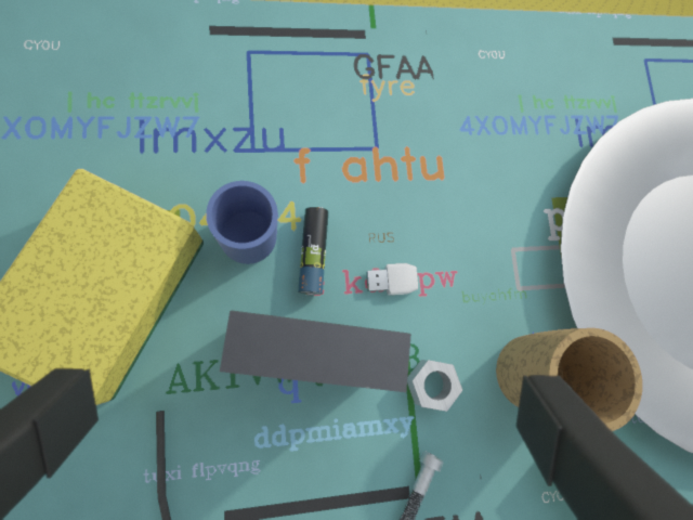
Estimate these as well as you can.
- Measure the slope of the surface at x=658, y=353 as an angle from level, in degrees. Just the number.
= 18
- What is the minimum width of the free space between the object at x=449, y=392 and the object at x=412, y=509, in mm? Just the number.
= 24
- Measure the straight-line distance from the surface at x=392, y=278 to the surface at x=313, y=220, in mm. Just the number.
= 58
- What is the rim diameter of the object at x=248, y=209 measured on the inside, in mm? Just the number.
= 29
